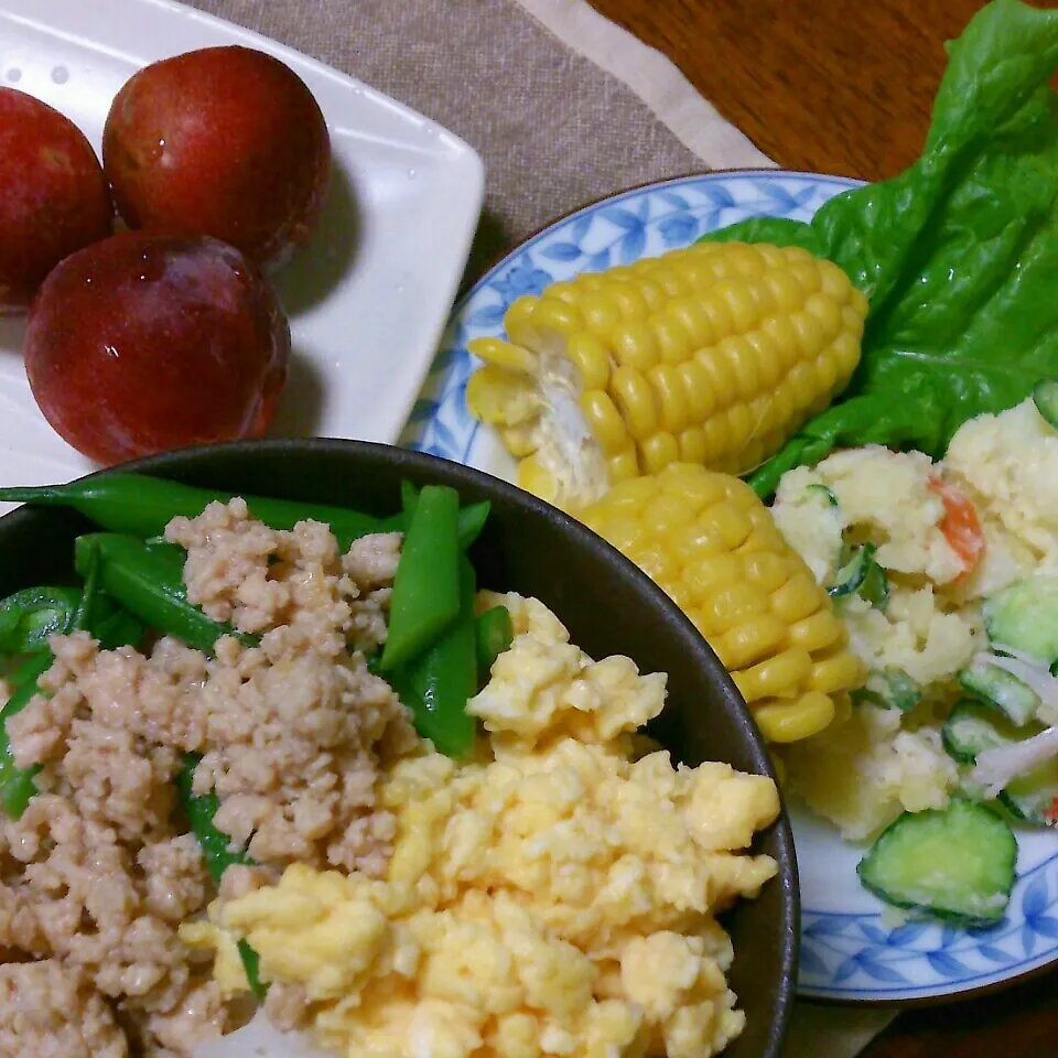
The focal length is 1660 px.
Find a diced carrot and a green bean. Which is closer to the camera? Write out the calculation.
Diced carrot: pixel (960, 525), depth: about 33.5 cm
Green bean: pixel (216, 851), depth: about 24.8 cm
Compare the depths: 24.8 < 33.5
Closer to the camera: green bean
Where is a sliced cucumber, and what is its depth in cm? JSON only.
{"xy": [945, 863], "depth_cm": 30.8}
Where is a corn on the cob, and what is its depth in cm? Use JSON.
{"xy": [668, 365], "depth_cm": 32.4}
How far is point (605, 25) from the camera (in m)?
0.407
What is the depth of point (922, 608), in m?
0.328
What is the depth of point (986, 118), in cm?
34.6
